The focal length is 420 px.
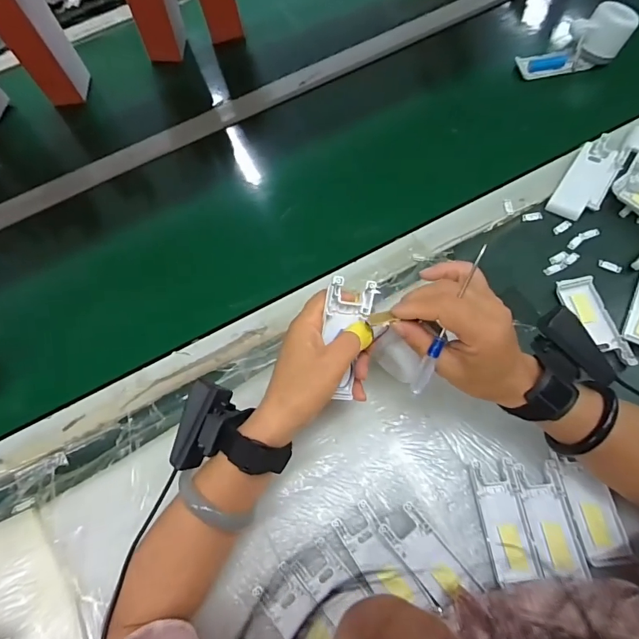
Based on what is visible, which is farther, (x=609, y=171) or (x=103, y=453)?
(x=609, y=171)

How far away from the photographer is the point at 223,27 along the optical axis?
27.50 inches

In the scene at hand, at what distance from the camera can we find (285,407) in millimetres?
316

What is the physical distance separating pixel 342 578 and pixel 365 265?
33.6 cm

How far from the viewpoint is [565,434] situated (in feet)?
1.20

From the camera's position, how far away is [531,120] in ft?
2.12

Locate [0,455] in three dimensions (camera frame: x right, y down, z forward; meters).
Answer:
(-0.345, 0.147, 0.434)

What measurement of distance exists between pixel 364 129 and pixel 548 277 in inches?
15.78

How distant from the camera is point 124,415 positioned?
1.456 ft

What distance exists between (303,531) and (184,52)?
2.495 ft

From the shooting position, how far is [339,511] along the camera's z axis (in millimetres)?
389

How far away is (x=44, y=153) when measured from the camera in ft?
2.41

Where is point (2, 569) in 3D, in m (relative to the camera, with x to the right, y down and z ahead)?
(-0.301, 0.237, 0.375)

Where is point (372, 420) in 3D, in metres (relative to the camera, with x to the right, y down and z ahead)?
(0.053, 0.104, 0.419)

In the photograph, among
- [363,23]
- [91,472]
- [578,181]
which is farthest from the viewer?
[363,23]

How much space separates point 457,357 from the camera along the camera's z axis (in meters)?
0.33

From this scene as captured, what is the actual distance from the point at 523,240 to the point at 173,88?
24.65 inches

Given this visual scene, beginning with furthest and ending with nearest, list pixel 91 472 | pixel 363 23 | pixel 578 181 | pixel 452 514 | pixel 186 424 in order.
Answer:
pixel 363 23
pixel 578 181
pixel 91 472
pixel 452 514
pixel 186 424

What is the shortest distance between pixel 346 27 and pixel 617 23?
0.40 m

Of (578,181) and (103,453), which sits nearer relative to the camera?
(103,453)

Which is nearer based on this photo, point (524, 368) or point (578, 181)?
point (524, 368)

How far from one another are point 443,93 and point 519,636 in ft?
2.26

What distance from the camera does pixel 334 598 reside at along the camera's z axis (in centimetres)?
36.1
